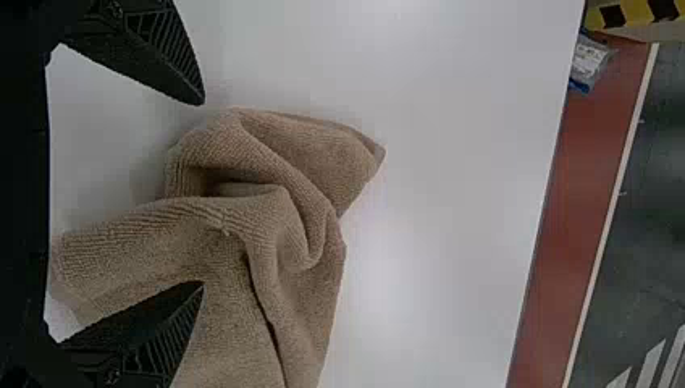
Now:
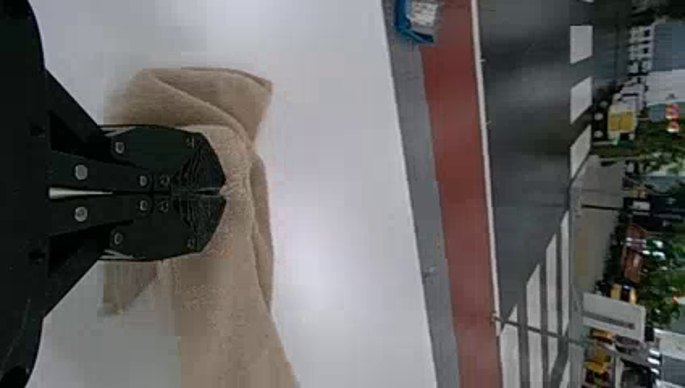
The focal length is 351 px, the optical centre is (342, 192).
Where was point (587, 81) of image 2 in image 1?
out of view
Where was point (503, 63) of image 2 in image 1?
[666, 129]
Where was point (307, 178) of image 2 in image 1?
[418, 286]
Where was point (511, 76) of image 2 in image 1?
[672, 146]
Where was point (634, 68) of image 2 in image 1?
out of view
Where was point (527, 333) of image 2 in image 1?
out of view
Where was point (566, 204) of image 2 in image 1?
out of view
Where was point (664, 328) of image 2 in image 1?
out of view
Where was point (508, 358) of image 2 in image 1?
out of view
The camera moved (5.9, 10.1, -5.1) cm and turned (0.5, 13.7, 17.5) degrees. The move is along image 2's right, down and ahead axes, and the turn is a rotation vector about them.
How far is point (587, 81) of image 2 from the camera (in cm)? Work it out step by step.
Match in image 1: out of view, so can't triangulate
Estimated depth: about 648.1 cm
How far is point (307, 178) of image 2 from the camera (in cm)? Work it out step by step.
Match in image 1: (418, 286)
Lens distortion: small
With the camera's turn undone = (418, 286) rotated by (-0.5, -13.7, -17.5) degrees = (359, 272)
Shift in y = 272 - 178 = 94 px
Pixels from centre = 272 - 192 = 80 px
Depth = (focal length * move down - pixels from centre * move ahead) / shift = (351 * 10.1 - 80 * (-5.1)) / 94 = (3545.1 - (-408)) / 94 = 3953.1 / 94 = 42.1 cm
